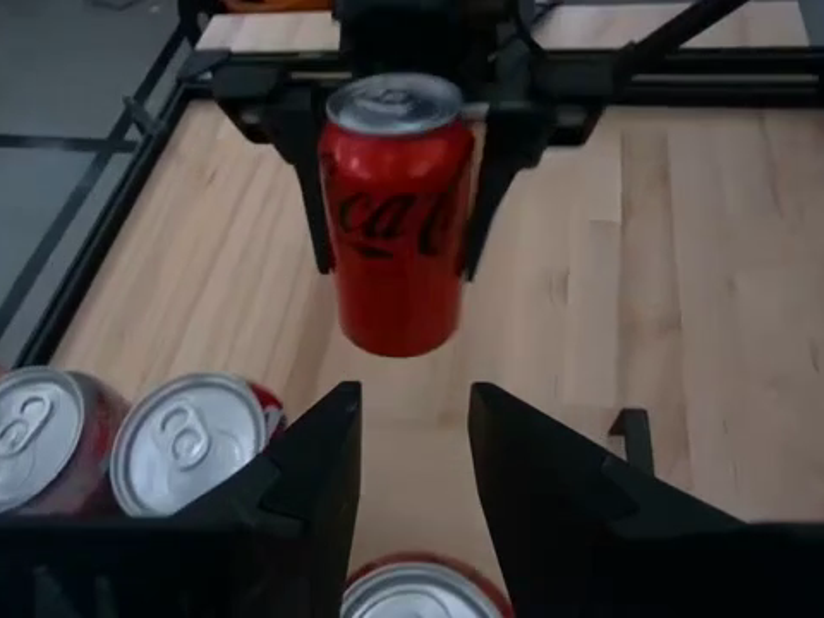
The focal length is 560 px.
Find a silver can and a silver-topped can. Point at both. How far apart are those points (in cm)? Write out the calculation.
Silver can: at (191, 435), depth ≈ 18.4 cm
Silver-topped can: at (421, 584), depth ≈ 15.5 cm
Offset in the image plane ≈ 8.2 cm
Depth offset = 18.4 − 15.5 = 2.9 cm
Straight-line distance = √(offset in the image plane² + depth offset²) = √(8.2² + 2.9²) = 8.7 cm
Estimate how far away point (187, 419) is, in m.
0.186
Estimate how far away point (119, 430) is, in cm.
18.6
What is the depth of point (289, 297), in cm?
53.4
